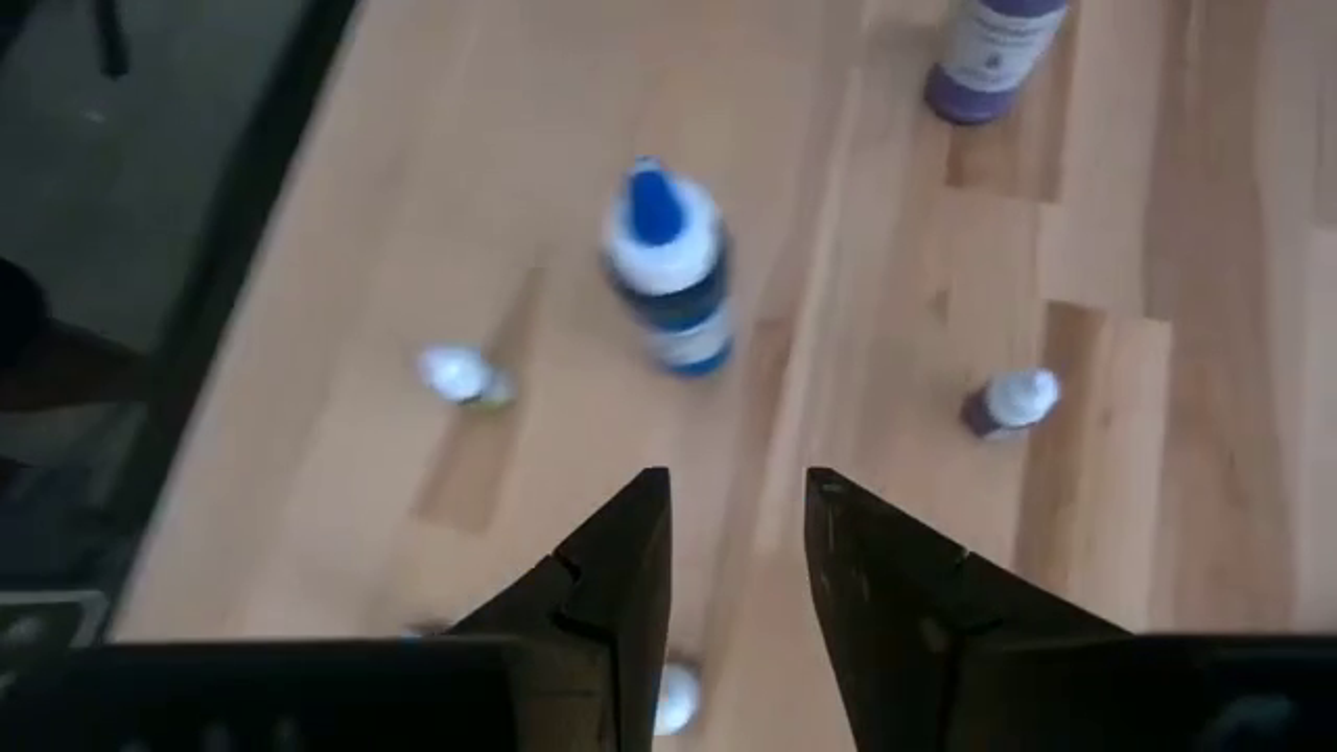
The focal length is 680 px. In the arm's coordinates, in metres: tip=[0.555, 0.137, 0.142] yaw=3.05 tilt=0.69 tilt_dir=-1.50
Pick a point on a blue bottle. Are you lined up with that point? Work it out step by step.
Blue bottle: at (673, 295)
Where the gripper would land, going straight down: (759, 552)
Gap right in the image ≈ -0.019 m
Gap up in the image ≈ 0.061 m
Image right, in the arm's axes = (cos(yaw), sin(yaw)) = (cos(3.05), sin(3.05)) = (-0.996, 0.091)
Image up, in the arm's axes = (-sin(yaw), cos(yaw)) = (-0.091, -0.996)
Move = gap right × image right + gap up × image up = -0.019 × (-0.996, 0.091) + 0.061 × (-0.091, -0.996) = (0.013, -0.062) m
New position = tip + move = (0.555, 0.137) + (0.013, -0.062) = (0.568, 0.075) m
Distance to move = √(0.013² + (-0.062)²) = 0.063 m
Lined up (within 0.02 m)? 0.063 ≥ 0.02, so no
